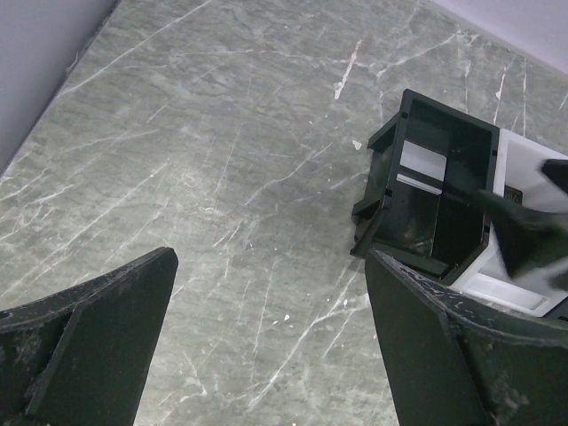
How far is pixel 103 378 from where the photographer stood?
0.097m

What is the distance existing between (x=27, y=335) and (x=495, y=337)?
0.297 ft

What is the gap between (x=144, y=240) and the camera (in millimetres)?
347

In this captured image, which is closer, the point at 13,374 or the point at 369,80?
the point at 13,374

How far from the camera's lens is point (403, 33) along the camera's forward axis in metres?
0.489

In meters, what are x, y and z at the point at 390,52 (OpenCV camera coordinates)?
(0.147, -0.224, 0.475)

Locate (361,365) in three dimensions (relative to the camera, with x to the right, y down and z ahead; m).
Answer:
(0.083, 0.159, 0.366)

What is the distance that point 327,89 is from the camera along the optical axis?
17.24 inches

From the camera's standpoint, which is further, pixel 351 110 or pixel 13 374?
pixel 351 110

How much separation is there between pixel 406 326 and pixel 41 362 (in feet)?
0.314

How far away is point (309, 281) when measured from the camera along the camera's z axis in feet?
1.231

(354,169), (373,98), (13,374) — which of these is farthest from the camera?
(373,98)

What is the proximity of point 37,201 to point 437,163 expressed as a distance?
1.487ft

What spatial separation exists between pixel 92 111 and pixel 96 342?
1.132 feet

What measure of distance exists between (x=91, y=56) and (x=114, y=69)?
0.092ft

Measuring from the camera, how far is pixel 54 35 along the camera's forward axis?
351mm

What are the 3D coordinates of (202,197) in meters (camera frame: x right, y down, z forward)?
(-0.086, -0.019, 0.371)

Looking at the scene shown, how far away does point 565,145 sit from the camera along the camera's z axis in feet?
1.672

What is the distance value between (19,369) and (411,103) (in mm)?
381

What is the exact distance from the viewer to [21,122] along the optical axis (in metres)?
0.349

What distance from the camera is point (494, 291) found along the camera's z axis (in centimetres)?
37.9

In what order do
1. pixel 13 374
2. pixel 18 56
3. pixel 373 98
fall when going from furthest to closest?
pixel 373 98
pixel 18 56
pixel 13 374

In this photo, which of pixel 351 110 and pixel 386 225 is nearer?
pixel 386 225
